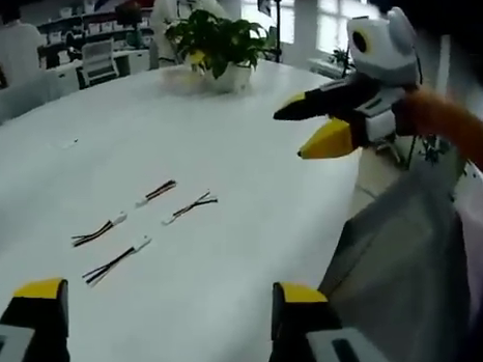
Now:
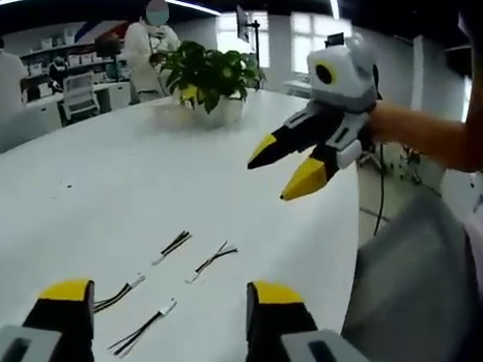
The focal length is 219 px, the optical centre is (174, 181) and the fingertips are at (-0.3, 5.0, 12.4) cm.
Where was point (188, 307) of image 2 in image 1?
[161, 246]
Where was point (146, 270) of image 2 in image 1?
[129, 210]
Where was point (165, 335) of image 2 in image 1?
[136, 269]
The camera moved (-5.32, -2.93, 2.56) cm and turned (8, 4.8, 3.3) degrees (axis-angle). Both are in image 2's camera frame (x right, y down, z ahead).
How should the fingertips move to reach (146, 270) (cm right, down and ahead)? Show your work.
Same point in image 1: (129, 210)
Lens distortion: small
With the camera's turn undone = (129, 210) rotated by (-8, -4.8, -3.3) degrees = (111, 246)
Shift in x = 111 - 146 = -35 px
Pixels from centre = 111 - 174 = -63 px
Depth = (focal length * move right - pixels from centre * move ahead) / shift = (219 * (-5.32) - (-63) * 2.56) / (-35) = (-1165.08 - (-161.28)) / (-35) = -1003.8 / (-35) = 28.7 cm
Right of the camera ≈ -3.9 cm
Down from the camera ≈ 12.3 cm
From the fingertips = (right, down, depth) - fingertips = (-3.9, 12.3, 28.7) - (-0.3, 5.0, 12.4) = (-3.6, 7.3, 16.3) cm
Between the fingers? no
